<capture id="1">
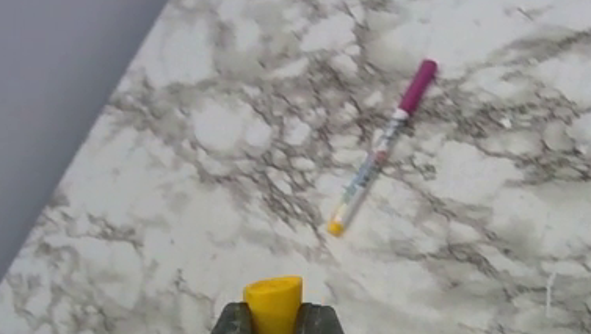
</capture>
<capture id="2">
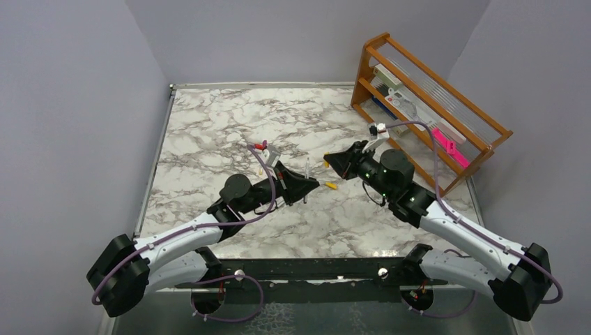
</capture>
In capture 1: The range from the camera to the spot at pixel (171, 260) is 55.9 cm.
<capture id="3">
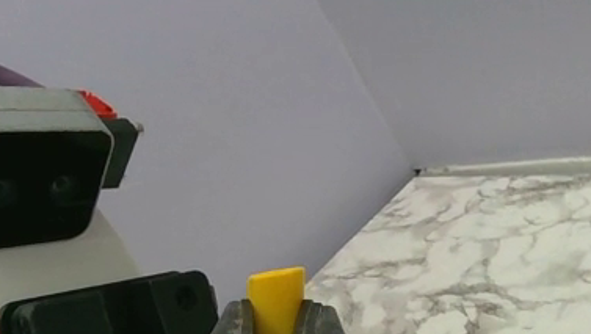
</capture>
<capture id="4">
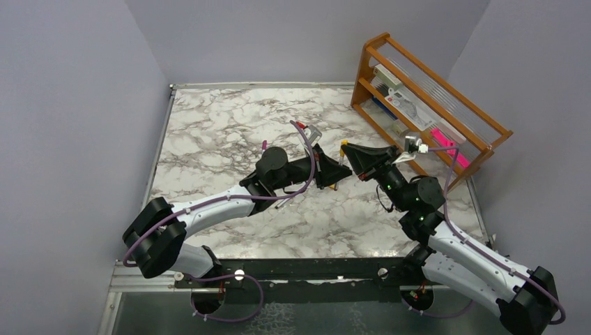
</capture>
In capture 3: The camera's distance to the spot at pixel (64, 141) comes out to 18.4 cm.
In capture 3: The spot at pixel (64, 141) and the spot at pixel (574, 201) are 64.4 cm apart.
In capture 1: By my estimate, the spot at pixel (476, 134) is 44.6 cm from the camera.
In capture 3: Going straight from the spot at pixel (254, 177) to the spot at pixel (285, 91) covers 12.6 cm.
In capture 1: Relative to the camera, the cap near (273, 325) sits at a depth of 13.0 cm.
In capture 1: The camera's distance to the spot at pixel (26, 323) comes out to 63.7 cm.
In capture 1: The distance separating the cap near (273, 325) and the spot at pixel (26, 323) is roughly 57.8 cm.
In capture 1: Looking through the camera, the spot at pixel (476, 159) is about 43.6 cm away.
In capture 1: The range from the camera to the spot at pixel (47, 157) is 75.2 cm.
